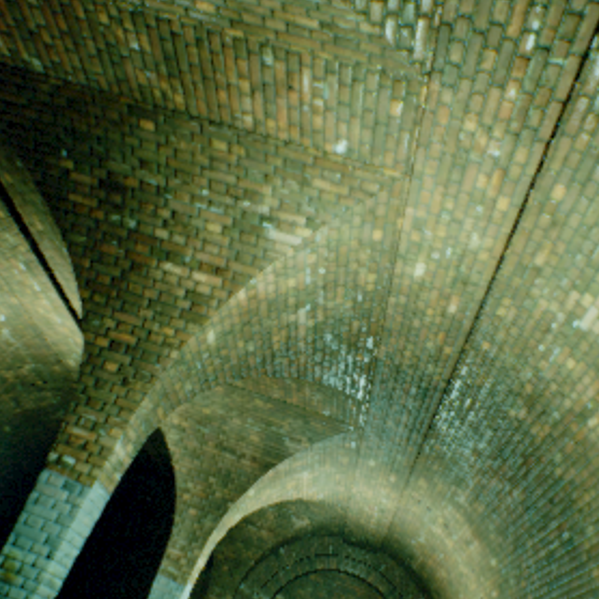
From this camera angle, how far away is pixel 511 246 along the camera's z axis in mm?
5382

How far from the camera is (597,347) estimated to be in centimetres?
535

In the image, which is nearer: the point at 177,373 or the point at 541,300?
the point at 541,300

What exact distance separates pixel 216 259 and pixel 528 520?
4.73 m

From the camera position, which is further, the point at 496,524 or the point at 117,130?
the point at 496,524

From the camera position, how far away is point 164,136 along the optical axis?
5749mm

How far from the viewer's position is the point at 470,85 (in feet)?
13.9

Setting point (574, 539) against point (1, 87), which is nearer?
point (1, 87)

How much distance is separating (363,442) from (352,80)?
6001 millimetres

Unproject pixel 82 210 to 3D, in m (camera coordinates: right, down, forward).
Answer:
(-1.92, -0.77, 6.33)

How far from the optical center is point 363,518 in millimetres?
12703

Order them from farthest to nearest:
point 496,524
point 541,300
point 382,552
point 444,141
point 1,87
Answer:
point 382,552 → point 496,524 → point 1,87 → point 541,300 → point 444,141

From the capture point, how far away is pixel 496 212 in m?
5.00

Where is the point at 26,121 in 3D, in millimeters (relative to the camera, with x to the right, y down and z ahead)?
(-2307, -1481, 6140)

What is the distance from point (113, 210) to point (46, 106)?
0.97 meters

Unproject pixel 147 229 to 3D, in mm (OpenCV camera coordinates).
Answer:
(-1322, -587, 6209)

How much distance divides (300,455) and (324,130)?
246 inches

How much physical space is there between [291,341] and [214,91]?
284 cm

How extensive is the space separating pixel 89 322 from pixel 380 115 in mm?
3282

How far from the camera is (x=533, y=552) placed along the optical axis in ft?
25.4

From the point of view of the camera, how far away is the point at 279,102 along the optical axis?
508cm

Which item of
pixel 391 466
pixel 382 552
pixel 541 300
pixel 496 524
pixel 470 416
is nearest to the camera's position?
pixel 541 300

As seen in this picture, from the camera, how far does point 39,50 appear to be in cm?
556
